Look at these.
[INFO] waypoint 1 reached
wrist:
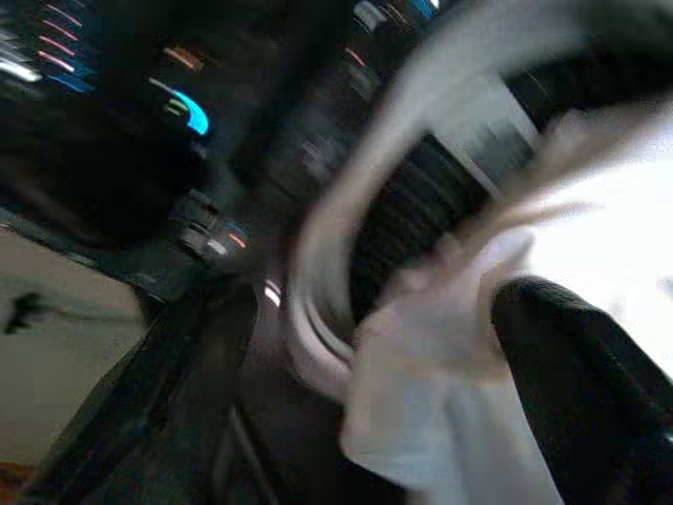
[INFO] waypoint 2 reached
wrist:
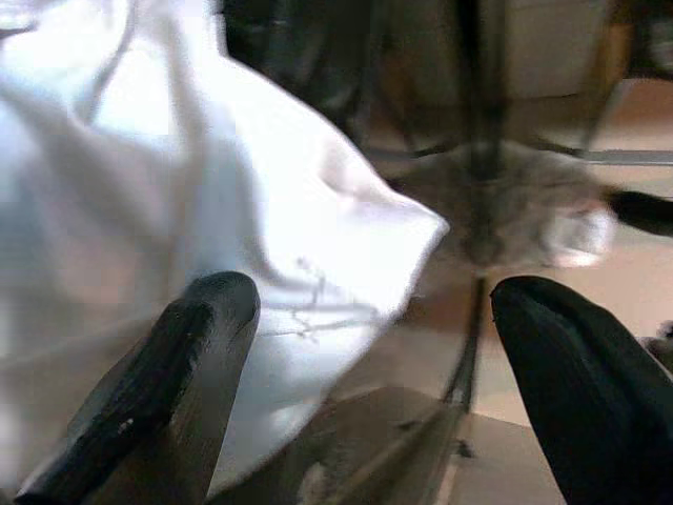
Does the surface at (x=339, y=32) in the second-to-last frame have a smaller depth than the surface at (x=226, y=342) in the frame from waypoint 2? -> no
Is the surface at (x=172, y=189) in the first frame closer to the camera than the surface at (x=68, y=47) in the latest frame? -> no
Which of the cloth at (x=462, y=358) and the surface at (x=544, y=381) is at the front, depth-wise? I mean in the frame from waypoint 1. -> the surface at (x=544, y=381)
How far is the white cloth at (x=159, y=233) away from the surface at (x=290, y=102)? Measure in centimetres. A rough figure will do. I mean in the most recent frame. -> around 5 cm
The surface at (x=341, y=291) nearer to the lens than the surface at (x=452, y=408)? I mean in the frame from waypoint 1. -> no
